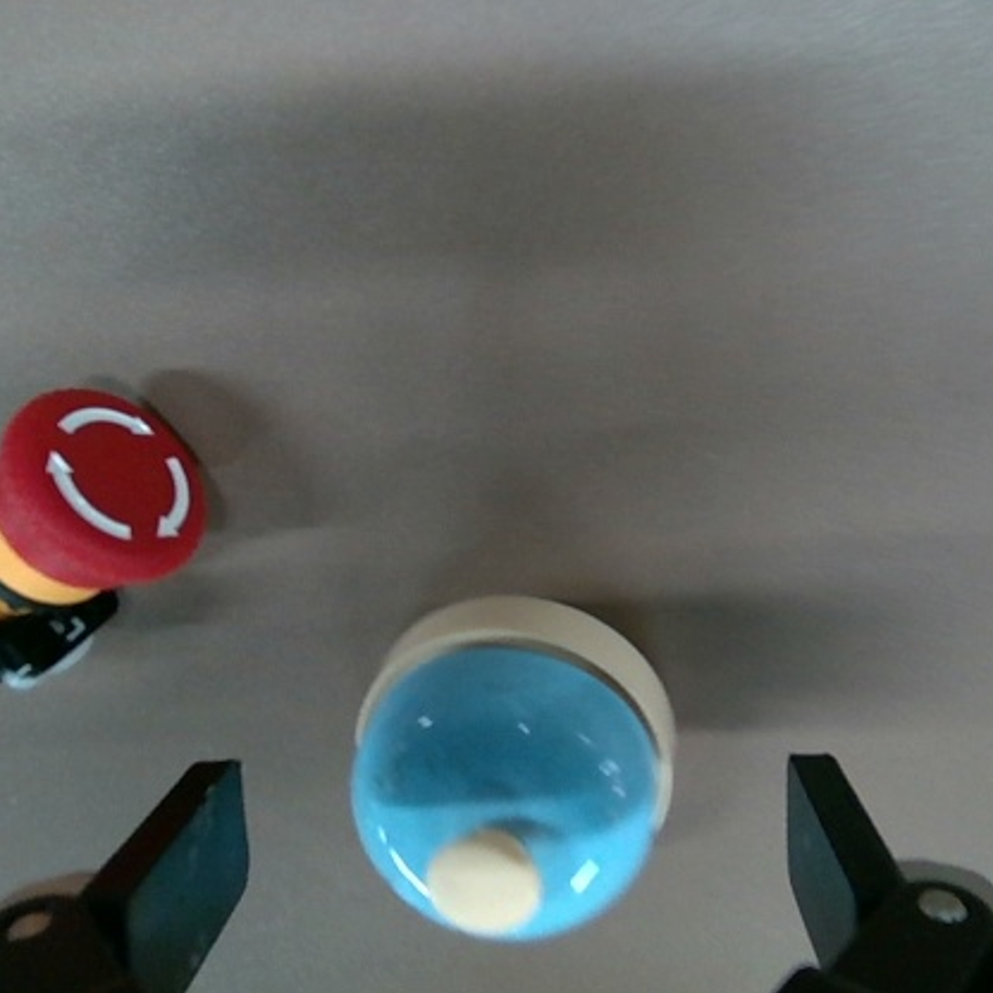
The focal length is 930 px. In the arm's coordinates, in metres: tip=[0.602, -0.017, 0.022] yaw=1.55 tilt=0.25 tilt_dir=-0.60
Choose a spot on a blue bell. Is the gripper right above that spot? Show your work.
Blue bell: pixel (512, 781)
Spot straight below the gripper: (515, 774)
Offset right in the image ≈ 0.000 m
Offset up in the image ≈ 0.002 m
Image right, in the arm's axes = (cos(yaw), sin(yaw)) = (cos(1.55), sin(1.55)) = (0.021, 1.000)
Image up, in the arm's axes = (-sin(yaw), cos(yaw)) = (-1.000, 0.021)
Move = offset right × image right + offset up × image up = 0.000 × (0.021, 1.000) + 0.002 × (-1.000, 0.021) = (-0.002, 0.000) m
Target = tip + move = (0.602, -0.017) + (-0.002, 0.000) = (0.600, -0.017) m
Distance to move = √((-0.002)² + 0.000²) = 0.002 m
Lined up (within 0.02 m)? 0.002 < 0.02, so yes
